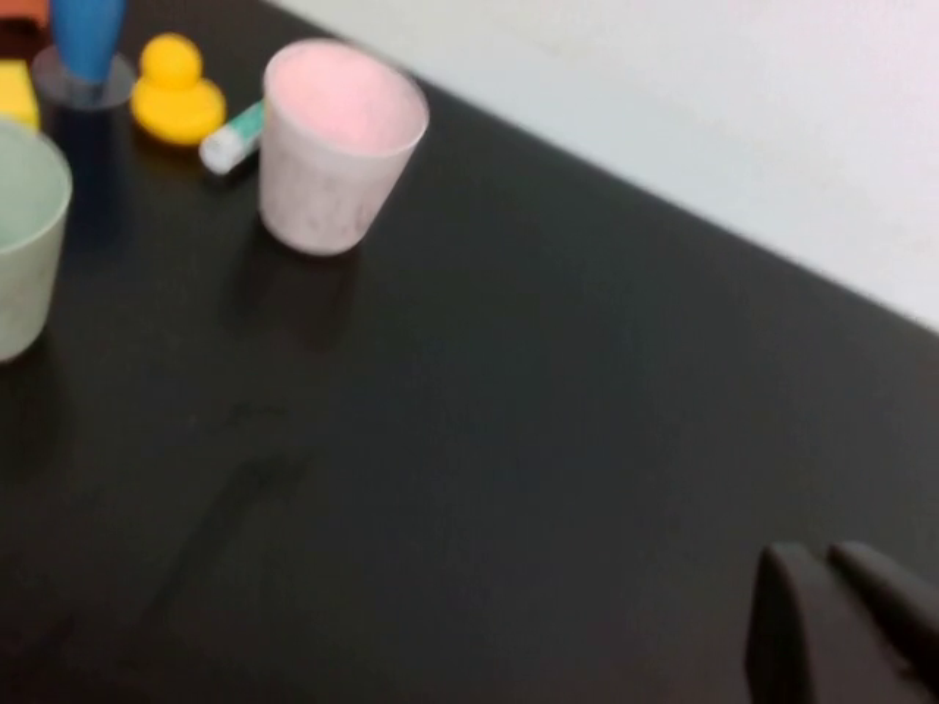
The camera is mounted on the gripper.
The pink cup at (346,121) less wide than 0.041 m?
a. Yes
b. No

b

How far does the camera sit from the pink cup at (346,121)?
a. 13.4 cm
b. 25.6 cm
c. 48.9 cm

c

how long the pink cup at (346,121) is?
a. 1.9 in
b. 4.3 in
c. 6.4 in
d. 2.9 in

b

